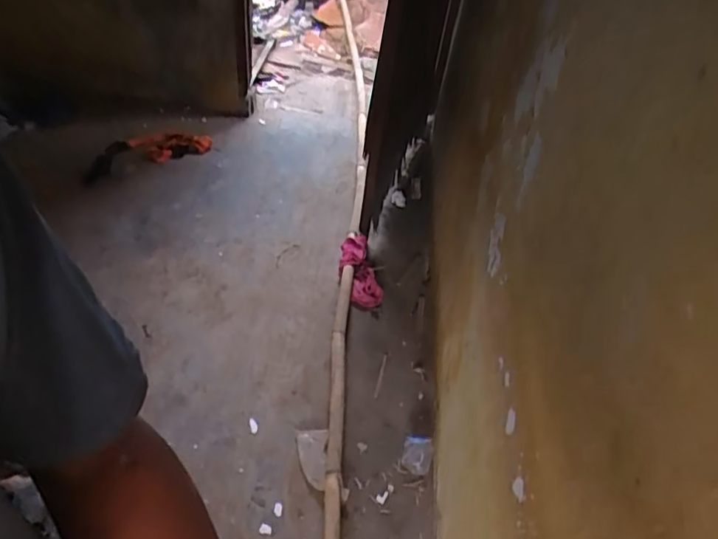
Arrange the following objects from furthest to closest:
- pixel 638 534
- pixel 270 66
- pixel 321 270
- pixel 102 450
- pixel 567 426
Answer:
pixel 270 66, pixel 321 270, pixel 567 426, pixel 638 534, pixel 102 450

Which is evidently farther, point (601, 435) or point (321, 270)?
point (321, 270)

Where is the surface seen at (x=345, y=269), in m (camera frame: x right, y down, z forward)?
(-0.043, -0.001, 1.809)

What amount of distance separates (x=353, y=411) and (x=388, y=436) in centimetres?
11.6

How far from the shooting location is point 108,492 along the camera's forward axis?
1.114ft

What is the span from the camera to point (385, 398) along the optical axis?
158.1 cm

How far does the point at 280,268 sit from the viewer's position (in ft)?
6.139

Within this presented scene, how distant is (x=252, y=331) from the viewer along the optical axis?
1698 millimetres

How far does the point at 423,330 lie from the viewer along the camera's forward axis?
170.1cm

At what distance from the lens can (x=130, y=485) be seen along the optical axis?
0.342 m

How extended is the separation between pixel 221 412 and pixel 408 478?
52.8 cm

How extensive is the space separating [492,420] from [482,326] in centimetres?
24.9

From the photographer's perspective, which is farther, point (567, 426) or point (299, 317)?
point (299, 317)

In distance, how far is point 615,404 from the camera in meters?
0.559

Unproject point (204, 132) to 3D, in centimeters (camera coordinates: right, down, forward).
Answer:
(-61.0, -54.1, 220.3)

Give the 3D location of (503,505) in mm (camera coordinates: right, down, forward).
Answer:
(216, 352, 831)

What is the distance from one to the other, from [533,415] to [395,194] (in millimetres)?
1435

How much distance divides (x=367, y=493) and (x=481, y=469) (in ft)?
1.724

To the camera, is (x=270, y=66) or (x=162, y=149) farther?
(x=270, y=66)

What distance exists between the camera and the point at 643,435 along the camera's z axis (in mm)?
493

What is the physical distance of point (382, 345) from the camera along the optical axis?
1.712 metres

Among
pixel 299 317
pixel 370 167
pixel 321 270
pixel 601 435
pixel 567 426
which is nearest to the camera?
pixel 601 435

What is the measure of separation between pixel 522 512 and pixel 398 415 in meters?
0.810
